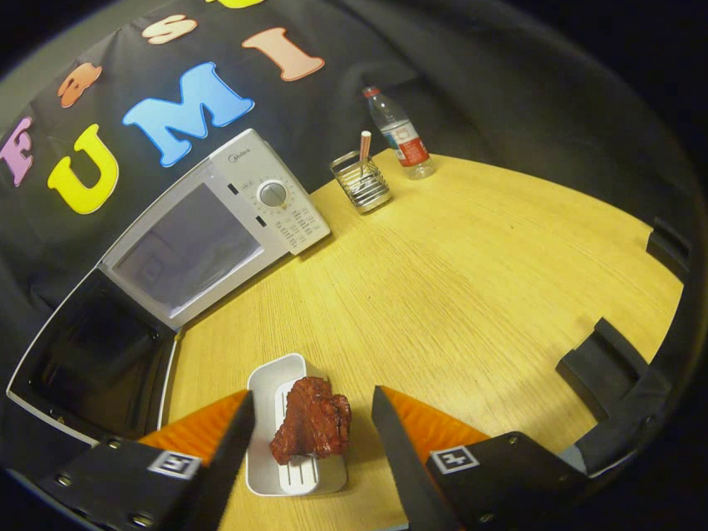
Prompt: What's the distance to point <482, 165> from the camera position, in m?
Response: Looks like 0.415 m.

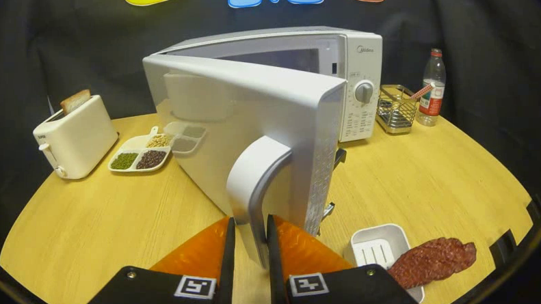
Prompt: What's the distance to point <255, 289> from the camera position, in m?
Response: Looks like 0.213 m.

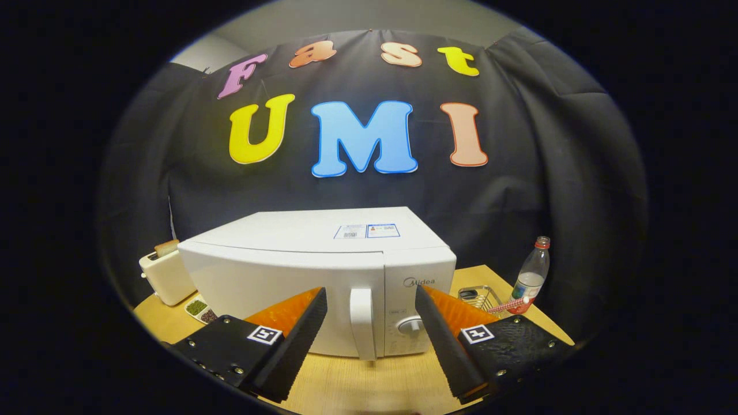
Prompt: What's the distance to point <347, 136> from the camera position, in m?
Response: Looks like 0.569 m.

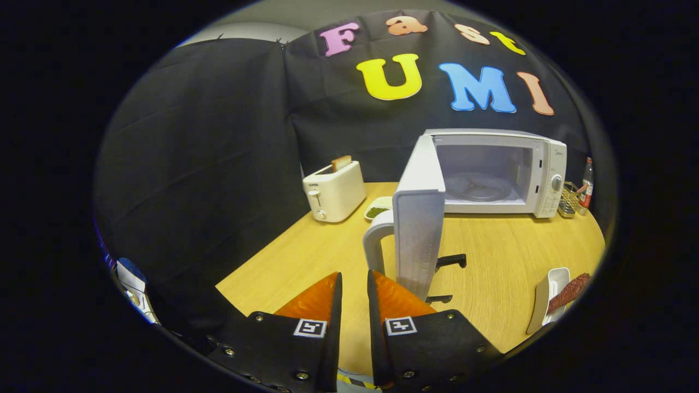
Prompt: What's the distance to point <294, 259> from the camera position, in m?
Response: Looks like 0.421 m.

